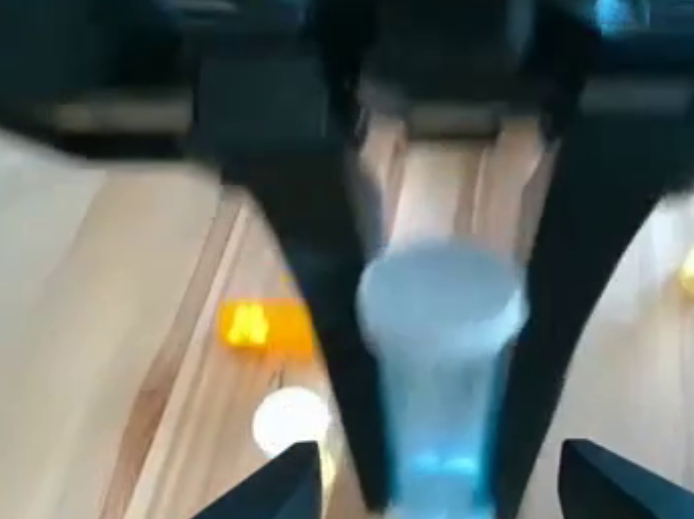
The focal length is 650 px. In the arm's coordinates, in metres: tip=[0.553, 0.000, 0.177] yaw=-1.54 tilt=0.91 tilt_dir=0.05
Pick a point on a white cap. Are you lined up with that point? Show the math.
White cap: pixel (441, 290)
Spot straight below the gripper: (445, 505)
Offset right in the picture ≈ -0.002 m
Offset up in the picture ≈ 0.021 m
Picture right, in the arm's axes = (cos(yaw), sin(yaw)) = (cos(-1.54), sin(-1.54)) = (0.031, -1.000)
Picture up, in the arm's axes = (-sin(yaw), cos(yaw)) = (1.000, 0.031)
Move = offset right × picture right + offset up × picture up = -0.002 × (0.031, -1.000) + 0.021 × (1.000, 0.031) = (0.021, 0.003) m
Target = tip + move = (0.553, 0.000) + (0.021, 0.003) = (0.574, 0.003) m
Distance to move = √(0.021² + 0.003²) = 0.021 m
Lined up (within 0.02 m)? 0.021 ≥ 0.02, so no
